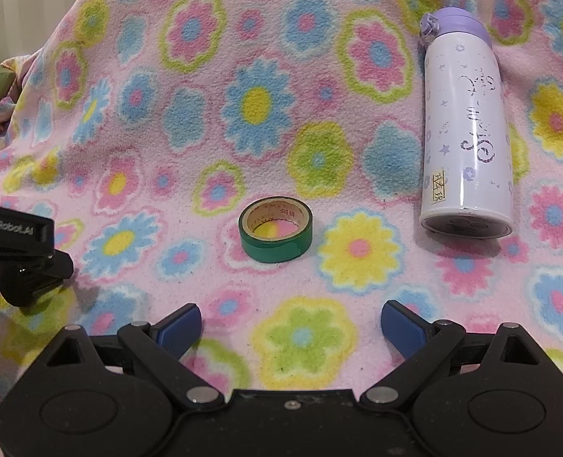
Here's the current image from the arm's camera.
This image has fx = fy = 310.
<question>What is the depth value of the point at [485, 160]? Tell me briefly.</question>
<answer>Approximately 5.8 in.</answer>
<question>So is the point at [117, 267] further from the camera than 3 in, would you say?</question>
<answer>Yep</answer>
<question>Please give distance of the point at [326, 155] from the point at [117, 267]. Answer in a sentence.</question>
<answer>They're about 6.7 in apart.</answer>
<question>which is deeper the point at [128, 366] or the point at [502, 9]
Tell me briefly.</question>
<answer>The point at [502, 9], I'd say.</answer>
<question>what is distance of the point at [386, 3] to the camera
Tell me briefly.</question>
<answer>About 7.4 in from the camera.</answer>
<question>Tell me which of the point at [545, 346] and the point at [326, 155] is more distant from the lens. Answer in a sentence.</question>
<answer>The point at [326, 155], it's more distant.</answer>
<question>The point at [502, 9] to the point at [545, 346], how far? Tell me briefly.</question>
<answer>Around 10.3 in, point to point.</answer>
